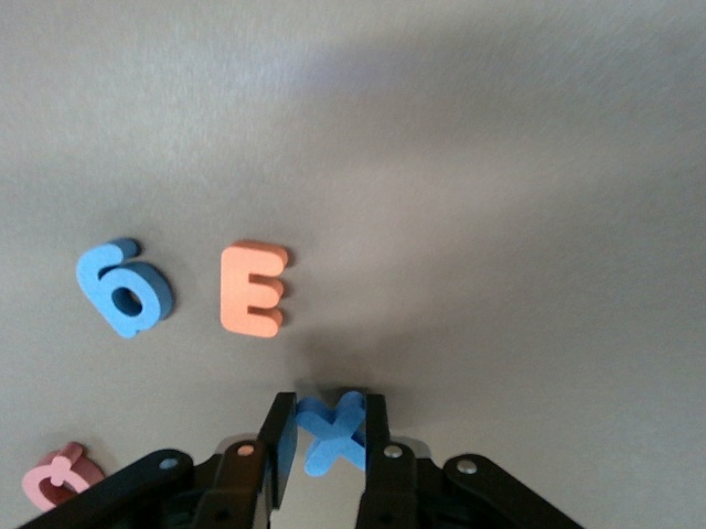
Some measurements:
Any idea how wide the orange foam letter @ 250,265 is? 2 centimeters.
